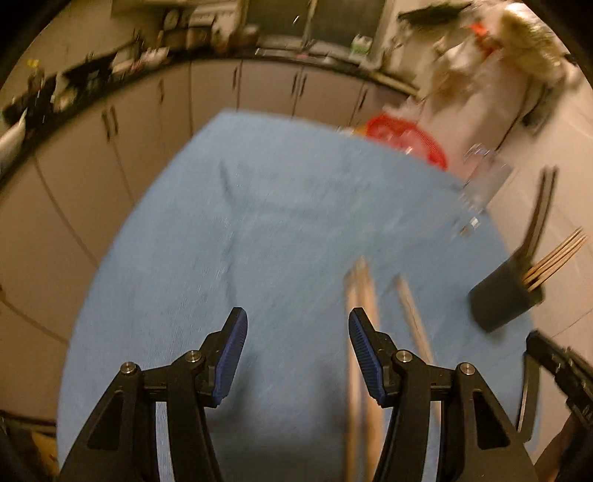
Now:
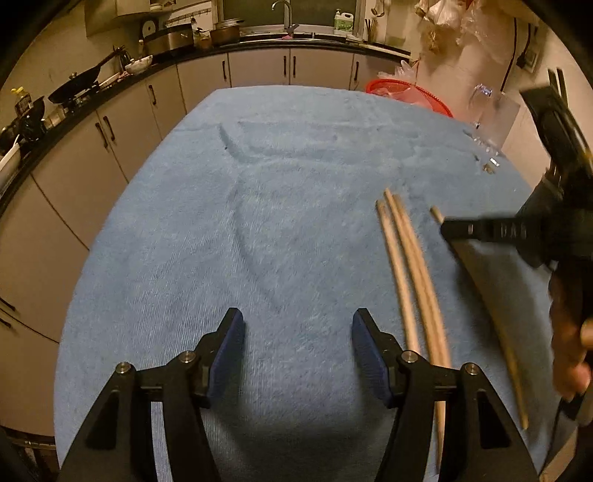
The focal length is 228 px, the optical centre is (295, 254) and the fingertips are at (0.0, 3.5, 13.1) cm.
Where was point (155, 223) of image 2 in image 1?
[157, 263]
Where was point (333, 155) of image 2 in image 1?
[320, 215]
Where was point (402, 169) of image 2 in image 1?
[380, 235]
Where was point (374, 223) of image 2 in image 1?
[341, 292]
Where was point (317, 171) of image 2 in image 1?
[303, 233]
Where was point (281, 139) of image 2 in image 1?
[276, 191]
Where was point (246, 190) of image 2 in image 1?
[239, 245]
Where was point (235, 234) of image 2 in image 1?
[226, 292]
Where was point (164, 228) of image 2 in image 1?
[164, 270]
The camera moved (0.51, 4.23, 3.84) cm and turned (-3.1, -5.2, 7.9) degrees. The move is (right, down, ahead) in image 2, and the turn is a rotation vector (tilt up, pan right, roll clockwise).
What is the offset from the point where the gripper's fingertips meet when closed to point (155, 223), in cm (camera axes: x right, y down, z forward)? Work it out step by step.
Same point in image 1: (157, 263)
Lens distortion: too large to triangulate
Depth ≈ 17.0 cm
Right of the camera ≈ -12.2 cm
Down from the camera ≈ -2.7 cm
Offset = (right, down, depth) - fingertips = (-12.2, -2.7, 17.0) - (0.0, 3.5, 13.1) = (-12.2, -6.2, 3.9) cm
Would the fingertips close on that exact spot? no
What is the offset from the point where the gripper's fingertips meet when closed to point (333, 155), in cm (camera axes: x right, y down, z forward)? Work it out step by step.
Same point in image 1: (320, 215)
Lens distortion: too large to triangulate
Depth ≈ 23.1 cm
Right of the camera ≈ 4.1 cm
Down from the camera ≈ -10.9 cm
Offset = (right, down, depth) - fingertips = (4.1, -10.9, 23.1) - (0.0, 3.5, 13.1) = (4.1, -14.4, 10.0) cm
Would the fingertips close on that exact spot? no
